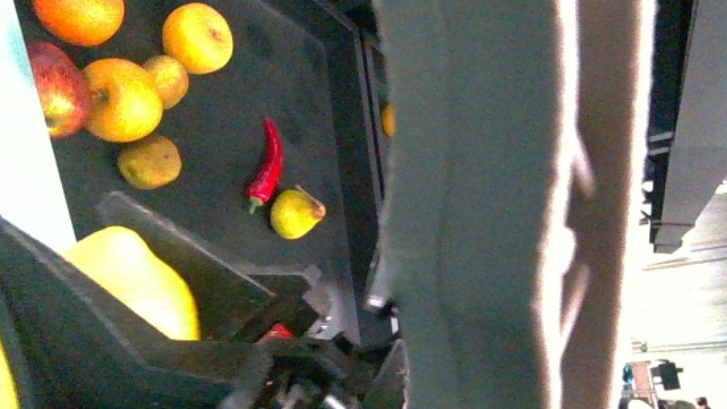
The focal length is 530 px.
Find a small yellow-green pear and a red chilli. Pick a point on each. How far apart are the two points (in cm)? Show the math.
Small yellow-green pear: pixel (294, 210), depth ~ 74.8 cm
Red chilli: pixel (269, 168), depth ~ 74.5 cm
Gap across the image ~ 6.9 cm
Depth gap = 74.8 - 74.5 = 0.3 cm
Distance = sqrt(gap across the image**2 + depth gap**2) = sqrt(6.9**2 + 0.3**2) = 6.9 cm
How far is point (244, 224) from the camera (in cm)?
71.4
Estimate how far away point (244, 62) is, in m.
0.766
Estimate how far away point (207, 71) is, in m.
0.634
